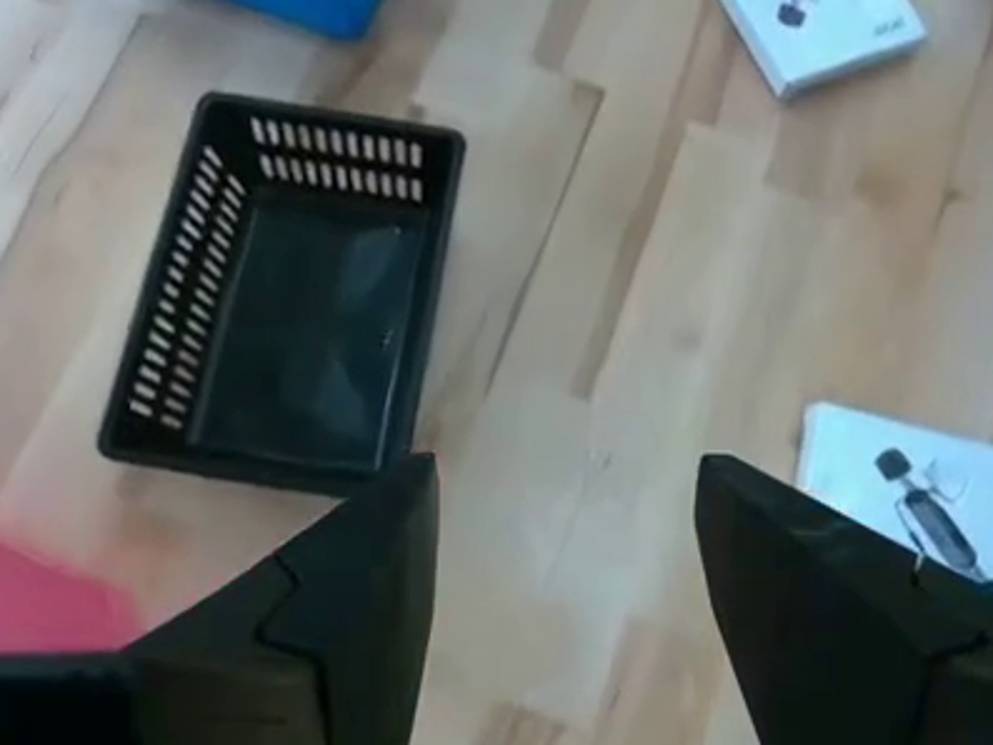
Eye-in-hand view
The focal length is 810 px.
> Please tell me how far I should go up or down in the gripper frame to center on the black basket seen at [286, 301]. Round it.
5 centimeters down
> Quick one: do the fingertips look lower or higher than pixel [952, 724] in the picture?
higher
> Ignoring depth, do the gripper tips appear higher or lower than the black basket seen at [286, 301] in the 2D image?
lower
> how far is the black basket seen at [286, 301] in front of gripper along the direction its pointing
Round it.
around 25 centimeters
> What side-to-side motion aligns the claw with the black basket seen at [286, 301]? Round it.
11 centimeters left
